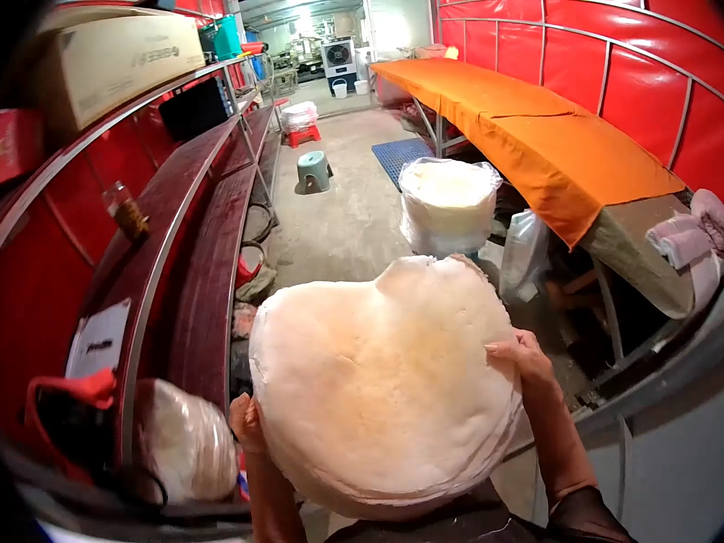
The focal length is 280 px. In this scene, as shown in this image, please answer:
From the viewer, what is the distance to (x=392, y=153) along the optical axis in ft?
8.965

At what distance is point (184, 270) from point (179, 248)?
23.9 centimetres

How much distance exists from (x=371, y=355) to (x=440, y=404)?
135 millimetres

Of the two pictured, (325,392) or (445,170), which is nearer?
(325,392)

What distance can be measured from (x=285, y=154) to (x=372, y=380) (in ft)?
10.394

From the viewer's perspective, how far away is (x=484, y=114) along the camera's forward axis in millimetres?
1336

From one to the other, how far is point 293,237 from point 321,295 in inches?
68.38

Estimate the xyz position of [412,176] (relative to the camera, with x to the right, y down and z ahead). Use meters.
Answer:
(0.238, -0.454, 1.254)

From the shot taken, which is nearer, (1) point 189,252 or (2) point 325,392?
(2) point 325,392

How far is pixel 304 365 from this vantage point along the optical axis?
318mm

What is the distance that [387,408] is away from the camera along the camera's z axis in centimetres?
34.2

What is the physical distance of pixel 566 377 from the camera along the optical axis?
3.722 feet

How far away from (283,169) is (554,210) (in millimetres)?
2765

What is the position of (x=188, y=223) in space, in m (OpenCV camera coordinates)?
(-1.078, -0.292, 1.457)

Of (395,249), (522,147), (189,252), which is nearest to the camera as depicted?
(522,147)

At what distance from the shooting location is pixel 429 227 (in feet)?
4.107

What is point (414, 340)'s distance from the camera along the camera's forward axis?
416mm

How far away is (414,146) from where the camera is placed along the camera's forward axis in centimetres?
277.3

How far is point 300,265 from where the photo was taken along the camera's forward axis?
6.175ft

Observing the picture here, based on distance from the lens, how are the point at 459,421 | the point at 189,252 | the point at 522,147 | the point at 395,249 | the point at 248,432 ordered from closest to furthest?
the point at 248,432 → the point at 459,421 → the point at 522,147 → the point at 189,252 → the point at 395,249

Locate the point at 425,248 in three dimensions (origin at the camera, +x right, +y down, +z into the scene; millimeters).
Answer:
(330, -122, 1412)

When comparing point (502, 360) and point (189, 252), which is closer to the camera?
point (502, 360)

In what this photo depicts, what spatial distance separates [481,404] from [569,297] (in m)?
1.534
